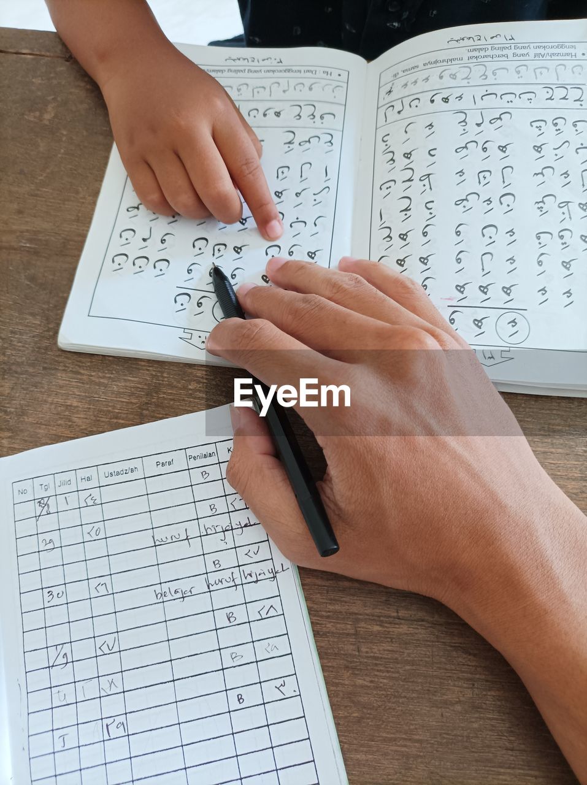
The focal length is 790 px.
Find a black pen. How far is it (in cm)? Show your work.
Pixel: (285, 439)
Opposite edges: (214, 265), (332, 554)
Span in pixels = √((332 - 214)² + (554 - 265)²) = 312 px
Physical span ≈ 14.0 cm
Depth = focal length × physical span / span in pixels = 790 × 14.0 / 312 = 35.4 cm
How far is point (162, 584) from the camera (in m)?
0.352
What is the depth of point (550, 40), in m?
0.472
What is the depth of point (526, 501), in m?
0.344
